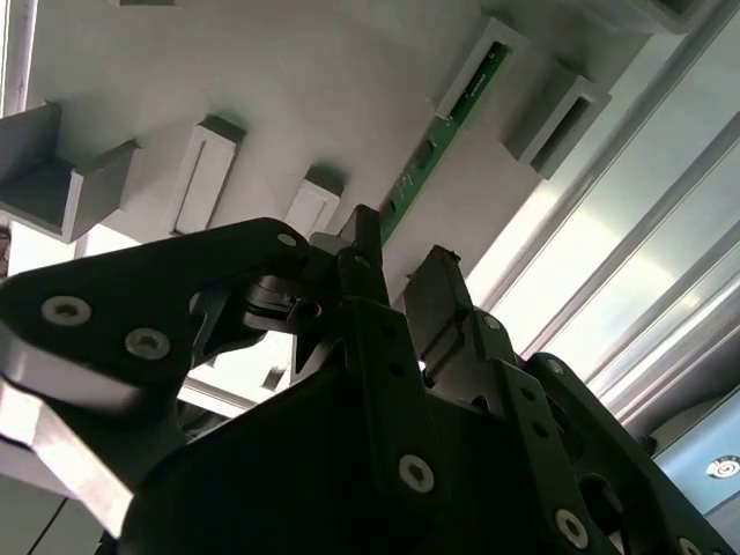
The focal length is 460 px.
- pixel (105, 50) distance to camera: 17.8 cm.
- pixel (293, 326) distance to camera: 11.3 cm.
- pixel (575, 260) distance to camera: 22.5 cm.
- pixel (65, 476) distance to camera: 6.7 cm.
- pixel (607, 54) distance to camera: 17.0 cm.
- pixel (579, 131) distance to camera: 16.6 cm.
